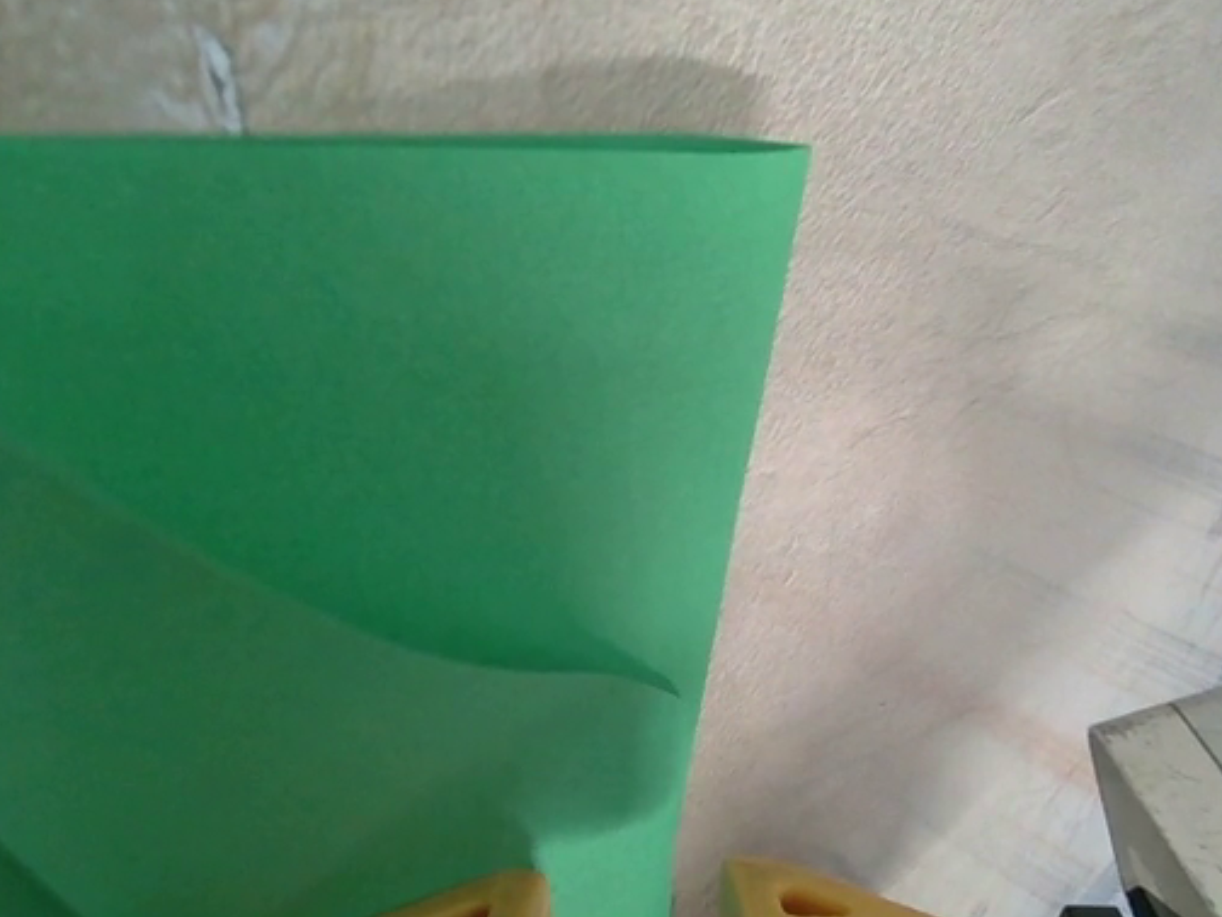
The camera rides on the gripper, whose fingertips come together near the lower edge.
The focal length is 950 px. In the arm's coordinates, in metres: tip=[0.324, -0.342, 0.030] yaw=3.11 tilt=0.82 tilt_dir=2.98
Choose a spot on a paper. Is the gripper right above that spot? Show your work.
Paper: at (292, 466)
Going straight down, the gripper lands at: (581, 866)
Gap right in the image ≈ -0.020 m
Gap up in the image ≈ 0.050 m
Image right, in the arm's axes = (cos(yaw), sin(yaw)) = (cos(3.11), sin(3.11)) = (-1.000, 0.032)
Image up, in the arm's axes = (-sin(yaw), cos(yaw)) = (-0.032, -1.000)
Move = gap right × image right + gap up × image up = -0.020 × (-1.000, 0.032) + 0.050 × (-0.032, -1.000) = (0.018, -0.051) m
Target = tip + move = (0.324, -0.342) + (0.018, -0.051) = (0.342, -0.393) m
Distance to move = √(0.018² + (-0.051)²) = 0.054 m
Lined up (within 0.02 m)? 0.054 ≥ 0.02, so no
